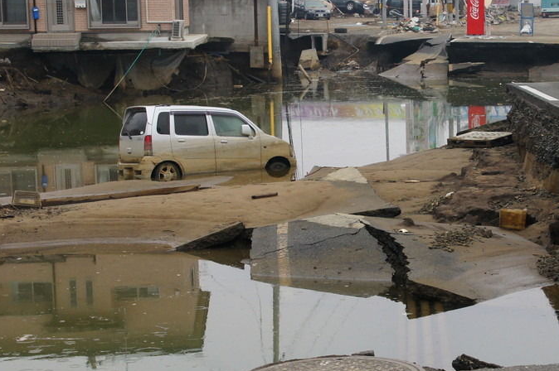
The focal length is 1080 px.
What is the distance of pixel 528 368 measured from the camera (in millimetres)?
5678

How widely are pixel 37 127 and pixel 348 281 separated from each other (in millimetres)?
20453

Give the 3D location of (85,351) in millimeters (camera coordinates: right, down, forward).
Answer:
(-1873, 1619, 10710)

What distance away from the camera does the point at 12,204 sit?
1687cm

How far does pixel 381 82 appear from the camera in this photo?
4510 cm

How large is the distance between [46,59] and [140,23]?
3.82 meters

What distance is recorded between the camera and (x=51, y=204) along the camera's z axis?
1693 centimetres

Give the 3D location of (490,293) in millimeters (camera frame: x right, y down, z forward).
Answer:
(2327, 1195, 11725)

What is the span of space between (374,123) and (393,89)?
11.6 meters

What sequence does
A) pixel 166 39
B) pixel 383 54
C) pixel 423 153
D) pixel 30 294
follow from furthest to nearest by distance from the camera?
pixel 383 54, pixel 166 39, pixel 423 153, pixel 30 294

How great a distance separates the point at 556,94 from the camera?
64.2 feet

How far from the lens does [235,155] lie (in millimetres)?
19270

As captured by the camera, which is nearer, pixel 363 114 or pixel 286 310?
pixel 286 310

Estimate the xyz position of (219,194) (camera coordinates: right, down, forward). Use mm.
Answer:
(-908, 137, 16776)

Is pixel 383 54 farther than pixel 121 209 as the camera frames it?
Yes

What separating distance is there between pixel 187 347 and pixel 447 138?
604 inches

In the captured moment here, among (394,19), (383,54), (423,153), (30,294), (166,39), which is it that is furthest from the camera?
(394,19)

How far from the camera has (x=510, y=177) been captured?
1813cm

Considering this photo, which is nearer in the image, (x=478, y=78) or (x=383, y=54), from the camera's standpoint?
(x=478, y=78)

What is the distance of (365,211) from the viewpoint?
15101 mm

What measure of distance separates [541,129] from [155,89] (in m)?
25.1

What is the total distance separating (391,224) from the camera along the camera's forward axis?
47.0 ft

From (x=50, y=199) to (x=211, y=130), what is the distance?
128 inches
